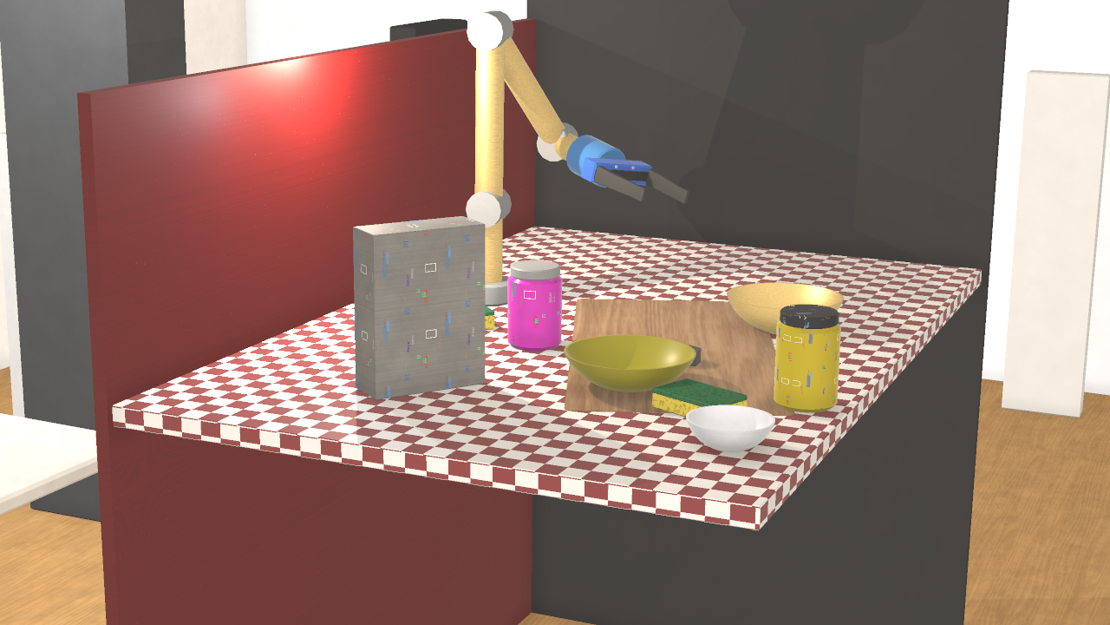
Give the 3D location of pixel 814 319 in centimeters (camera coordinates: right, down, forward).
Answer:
(32.6, 0.8, 219.5)

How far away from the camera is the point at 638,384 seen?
7.458 feet

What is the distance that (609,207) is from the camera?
10.901 feet

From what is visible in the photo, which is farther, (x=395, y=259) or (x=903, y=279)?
(x=903, y=279)

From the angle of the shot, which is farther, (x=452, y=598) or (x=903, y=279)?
(x=452, y=598)

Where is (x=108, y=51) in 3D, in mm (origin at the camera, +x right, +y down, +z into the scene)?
(-958, -559, 3757)

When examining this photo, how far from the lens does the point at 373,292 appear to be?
87.83 inches

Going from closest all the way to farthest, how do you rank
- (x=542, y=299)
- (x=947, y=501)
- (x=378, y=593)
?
(x=542, y=299), (x=378, y=593), (x=947, y=501)

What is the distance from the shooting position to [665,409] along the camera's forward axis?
2.224m

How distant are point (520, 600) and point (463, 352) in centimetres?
132.6

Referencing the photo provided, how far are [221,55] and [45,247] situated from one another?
7.463 feet

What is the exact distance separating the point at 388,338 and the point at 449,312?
93mm

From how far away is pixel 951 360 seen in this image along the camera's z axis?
3.120m

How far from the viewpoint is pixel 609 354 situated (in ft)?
7.887

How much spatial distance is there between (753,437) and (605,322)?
2.127 feet

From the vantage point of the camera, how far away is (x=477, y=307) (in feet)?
7.582

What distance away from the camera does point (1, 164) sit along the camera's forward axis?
4.383 meters

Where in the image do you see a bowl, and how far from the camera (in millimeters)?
(730,426), 2132 millimeters
